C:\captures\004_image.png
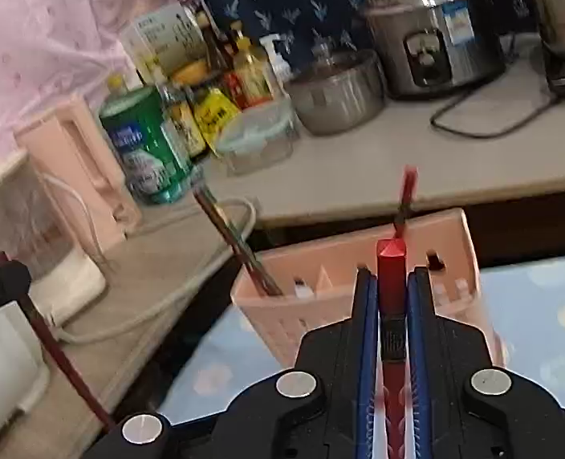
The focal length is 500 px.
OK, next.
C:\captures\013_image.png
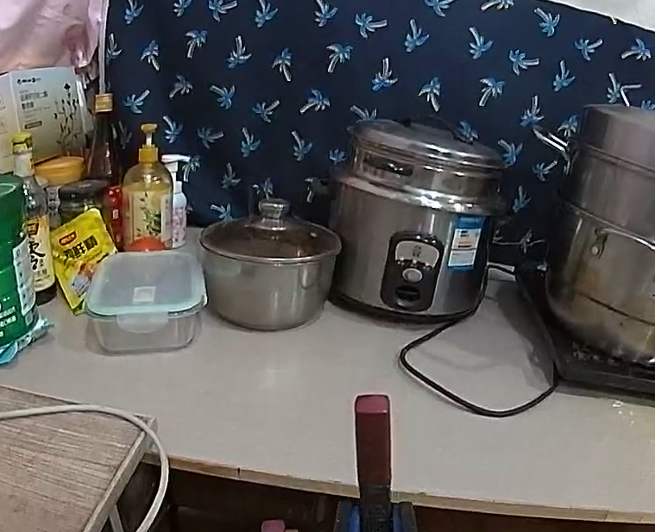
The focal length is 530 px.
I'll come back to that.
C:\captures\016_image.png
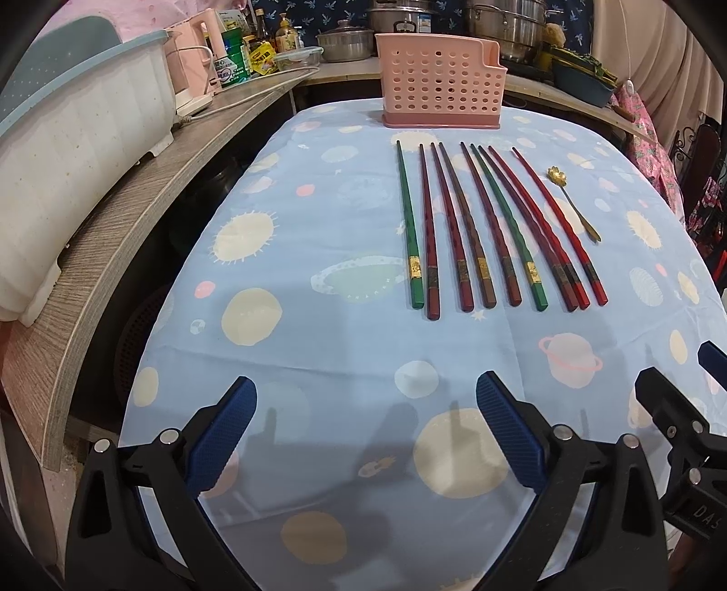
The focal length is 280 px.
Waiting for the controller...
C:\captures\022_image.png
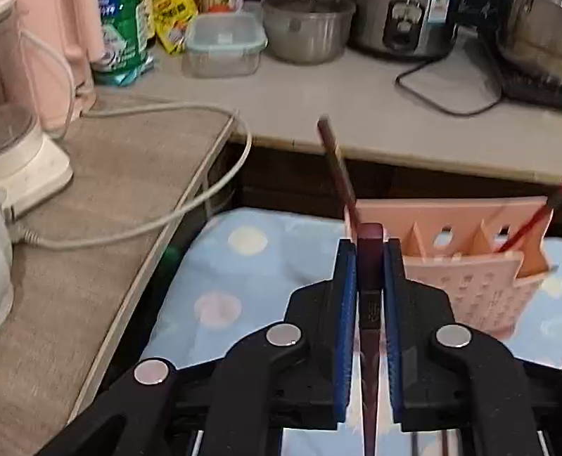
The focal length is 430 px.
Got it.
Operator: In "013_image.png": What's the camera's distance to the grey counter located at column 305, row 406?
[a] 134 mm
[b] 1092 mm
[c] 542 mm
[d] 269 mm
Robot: [c] 542 mm
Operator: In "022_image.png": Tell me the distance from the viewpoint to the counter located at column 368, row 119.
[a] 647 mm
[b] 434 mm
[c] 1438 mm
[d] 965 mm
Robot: [a] 647 mm
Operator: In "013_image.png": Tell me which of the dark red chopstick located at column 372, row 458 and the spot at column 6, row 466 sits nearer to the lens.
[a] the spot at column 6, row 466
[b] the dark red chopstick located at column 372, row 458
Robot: [b] the dark red chopstick located at column 372, row 458
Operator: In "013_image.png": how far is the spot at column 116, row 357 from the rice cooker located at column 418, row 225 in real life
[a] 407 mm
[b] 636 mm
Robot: [a] 407 mm
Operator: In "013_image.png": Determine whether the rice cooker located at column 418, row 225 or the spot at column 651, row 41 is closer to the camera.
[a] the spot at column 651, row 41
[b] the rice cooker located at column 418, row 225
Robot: [b] the rice cooker located at column 418, row 225
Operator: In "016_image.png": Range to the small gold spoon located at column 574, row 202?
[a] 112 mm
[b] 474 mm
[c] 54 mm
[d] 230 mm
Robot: [d] 230 mm
